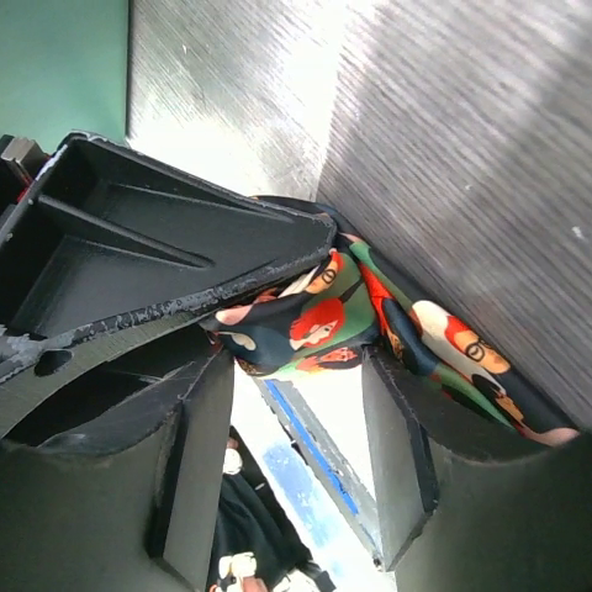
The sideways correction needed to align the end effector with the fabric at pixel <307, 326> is 3 mm to the right.
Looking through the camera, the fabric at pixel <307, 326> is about 131 mm away.
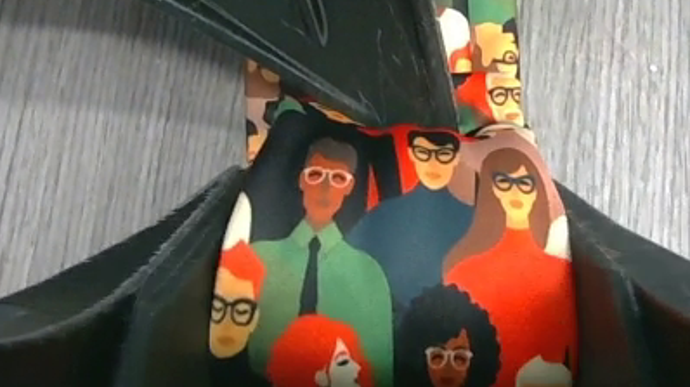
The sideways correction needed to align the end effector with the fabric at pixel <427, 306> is 6 mm to the right.
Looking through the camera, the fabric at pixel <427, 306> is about 104 mm away.
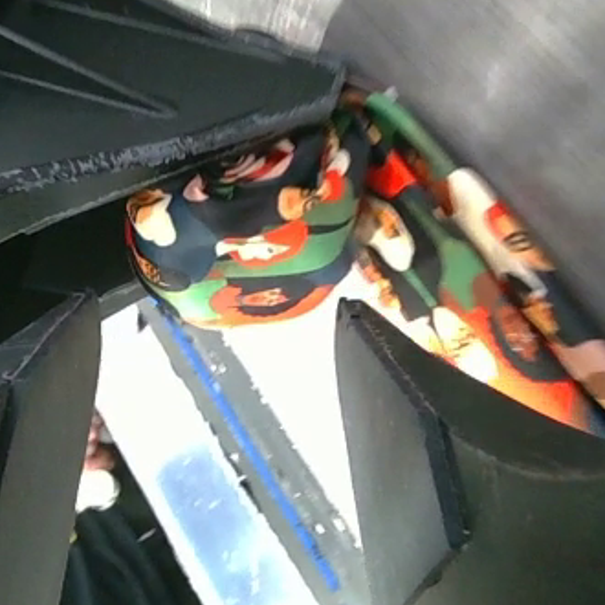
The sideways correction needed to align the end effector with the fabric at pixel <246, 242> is 7 mm to the right.
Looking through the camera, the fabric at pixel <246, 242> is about 147 mm away.
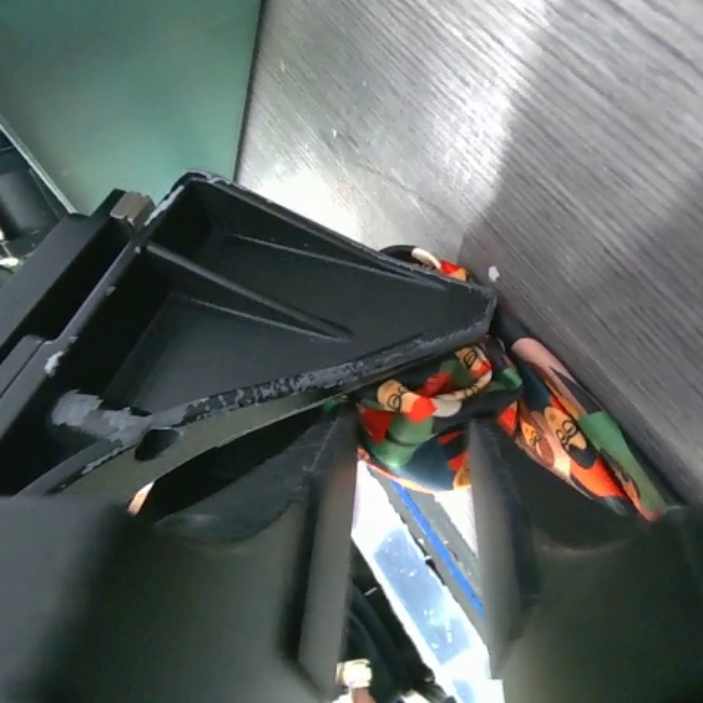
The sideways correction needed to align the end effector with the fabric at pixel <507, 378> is 23 mm to the right.
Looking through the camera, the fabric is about 145 mm away.
